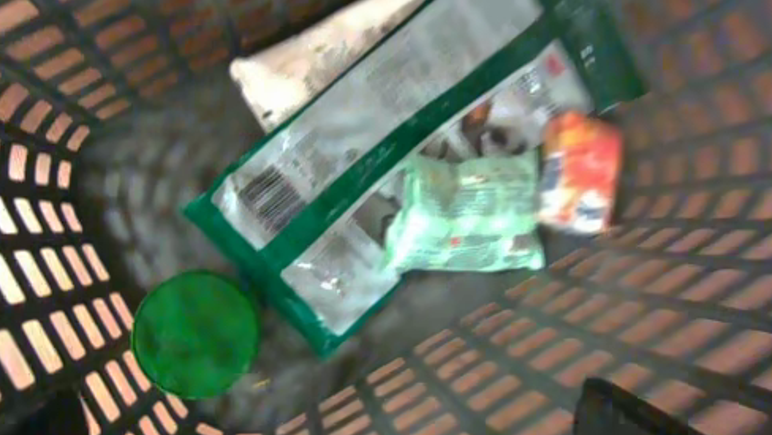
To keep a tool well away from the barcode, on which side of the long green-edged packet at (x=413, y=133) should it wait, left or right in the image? right
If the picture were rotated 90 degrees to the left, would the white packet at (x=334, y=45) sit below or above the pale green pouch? below
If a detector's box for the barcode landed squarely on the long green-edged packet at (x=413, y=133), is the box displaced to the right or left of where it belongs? right
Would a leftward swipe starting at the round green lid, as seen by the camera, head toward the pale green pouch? no
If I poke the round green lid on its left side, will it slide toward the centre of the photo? yes
